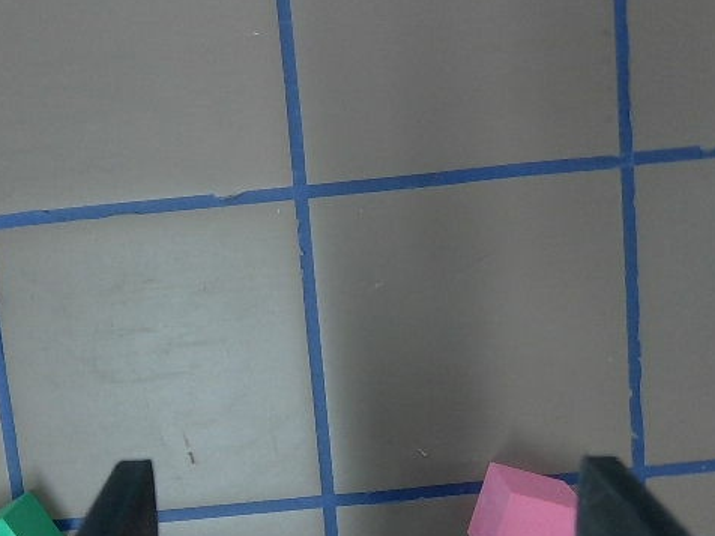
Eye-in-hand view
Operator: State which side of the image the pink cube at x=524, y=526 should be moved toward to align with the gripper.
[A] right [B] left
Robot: [B] left
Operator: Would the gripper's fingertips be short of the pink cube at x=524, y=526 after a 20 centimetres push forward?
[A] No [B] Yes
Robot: [B] Yes
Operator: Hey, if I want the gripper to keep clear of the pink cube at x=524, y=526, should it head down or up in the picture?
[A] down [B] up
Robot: [B] up
